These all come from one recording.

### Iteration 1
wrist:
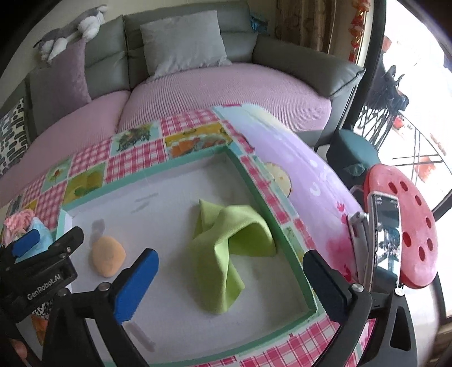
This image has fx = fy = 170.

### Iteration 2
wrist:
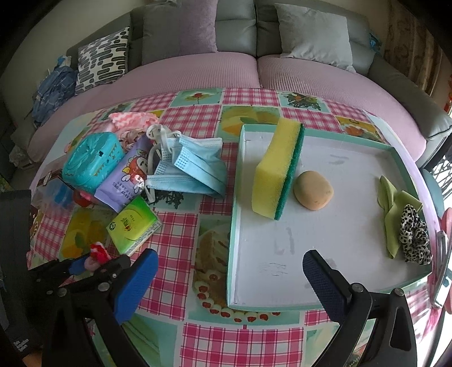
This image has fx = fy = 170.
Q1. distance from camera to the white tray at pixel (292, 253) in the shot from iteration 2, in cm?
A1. Approximately 17.3 centimeters.

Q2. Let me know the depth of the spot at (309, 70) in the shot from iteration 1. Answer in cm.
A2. About 55.1 centimeters.

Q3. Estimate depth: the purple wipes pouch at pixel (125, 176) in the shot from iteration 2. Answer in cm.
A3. It's about 18.7 centimeters away.

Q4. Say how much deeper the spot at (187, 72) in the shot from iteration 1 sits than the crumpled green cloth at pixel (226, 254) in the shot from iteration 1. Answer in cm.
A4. Around 45.2 centimeters, I think.

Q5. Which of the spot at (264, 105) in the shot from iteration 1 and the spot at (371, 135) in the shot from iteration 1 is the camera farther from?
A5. It would be the spot at (371, 135) in the shot from iteration 1.

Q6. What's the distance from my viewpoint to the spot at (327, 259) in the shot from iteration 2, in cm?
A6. About 16.4 centimeters.

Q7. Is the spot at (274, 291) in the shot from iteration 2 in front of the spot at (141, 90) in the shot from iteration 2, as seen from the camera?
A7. Yes.

